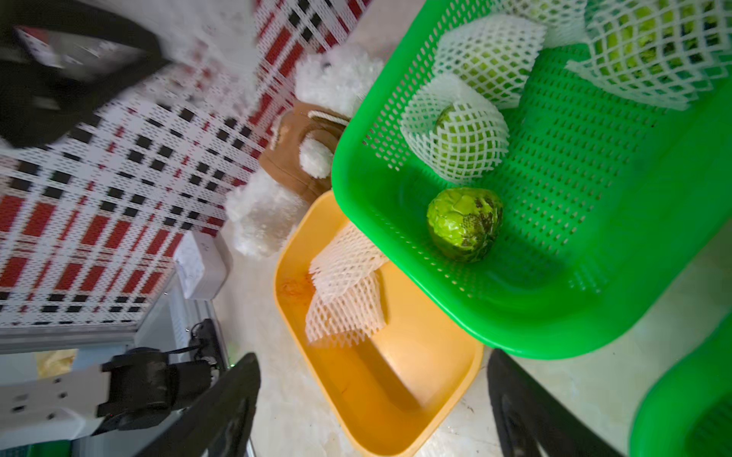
Input: distance left right from fingers to the small green basket @ (x=611, y=181), in centimetres? Answer in JSON. Count right as positive.
Output: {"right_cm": 20.9}
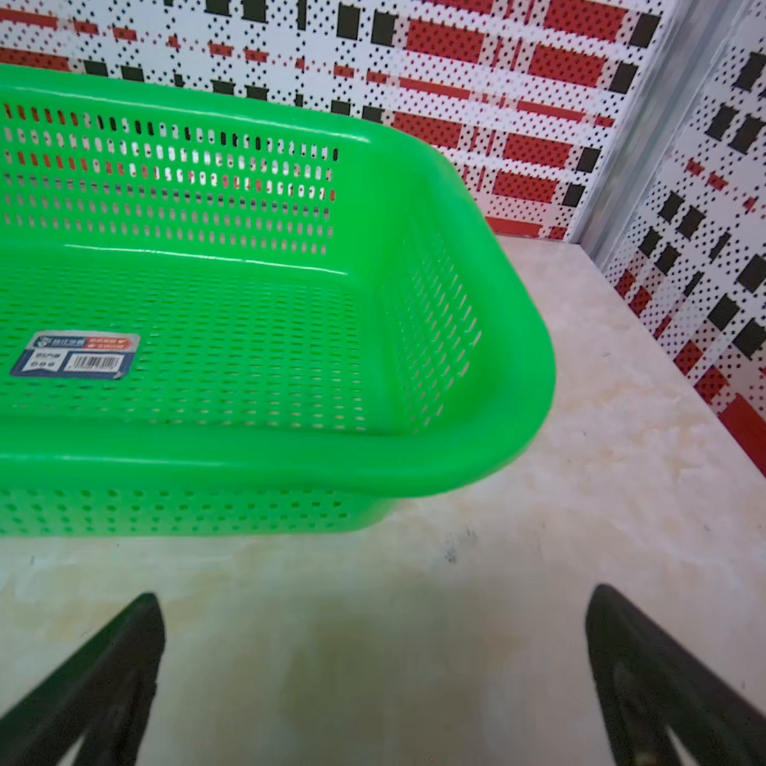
Input: distance left right from fingers to the label, in centimetres? Answer in JSON. Count right as positive.
Output: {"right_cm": -15.4}
